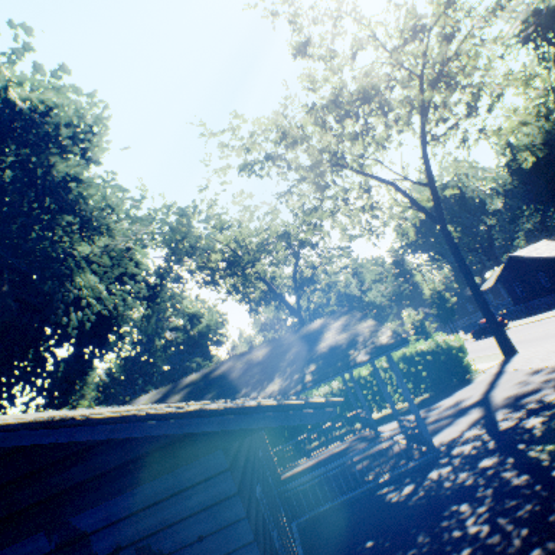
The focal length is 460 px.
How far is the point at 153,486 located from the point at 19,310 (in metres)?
22.0

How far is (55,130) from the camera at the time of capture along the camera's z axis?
1687 centimetres

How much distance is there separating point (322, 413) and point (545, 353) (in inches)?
896

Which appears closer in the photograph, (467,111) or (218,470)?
(218,470)

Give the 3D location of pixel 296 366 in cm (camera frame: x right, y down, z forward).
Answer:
(66, 308, 1629)

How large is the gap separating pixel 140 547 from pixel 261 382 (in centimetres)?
1134

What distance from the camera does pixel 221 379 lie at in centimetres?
1788

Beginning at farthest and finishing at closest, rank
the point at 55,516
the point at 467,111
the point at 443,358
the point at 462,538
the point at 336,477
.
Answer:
the point at 467,111 > the point at 443,358 > the point at 336,477 > the point at 462,538 > the point at 55,516

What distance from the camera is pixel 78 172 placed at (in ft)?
62.9

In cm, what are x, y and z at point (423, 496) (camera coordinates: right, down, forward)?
(373, 556, 1206)

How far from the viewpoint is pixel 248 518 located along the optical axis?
5.03 m

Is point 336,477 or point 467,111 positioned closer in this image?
point 336,477

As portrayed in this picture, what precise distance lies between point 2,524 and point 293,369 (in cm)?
1180

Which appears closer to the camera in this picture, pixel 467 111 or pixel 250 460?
pixel 250 460

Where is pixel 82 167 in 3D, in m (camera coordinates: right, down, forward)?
(-8.38, -4.76, 19.76)

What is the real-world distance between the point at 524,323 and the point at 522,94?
91.2 ft

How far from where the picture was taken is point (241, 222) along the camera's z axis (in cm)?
3800

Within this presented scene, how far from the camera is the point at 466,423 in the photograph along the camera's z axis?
17263 millimetres

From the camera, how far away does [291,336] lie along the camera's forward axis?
64.8 feet

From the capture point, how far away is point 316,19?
2673cm

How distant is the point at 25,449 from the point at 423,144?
28140 millimetres

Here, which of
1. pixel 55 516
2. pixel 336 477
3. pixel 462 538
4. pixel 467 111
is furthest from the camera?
pixel 467 111

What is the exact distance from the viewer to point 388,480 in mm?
14317
